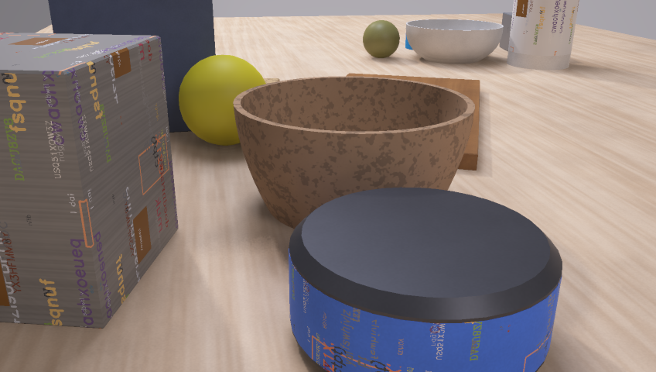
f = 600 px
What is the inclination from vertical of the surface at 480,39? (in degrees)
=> 8
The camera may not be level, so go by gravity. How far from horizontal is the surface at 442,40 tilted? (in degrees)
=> 80
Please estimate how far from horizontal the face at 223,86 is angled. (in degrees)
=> 61
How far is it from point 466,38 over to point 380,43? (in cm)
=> 10
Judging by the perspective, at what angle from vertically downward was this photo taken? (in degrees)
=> 68
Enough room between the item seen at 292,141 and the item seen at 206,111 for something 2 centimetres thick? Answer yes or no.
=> yes
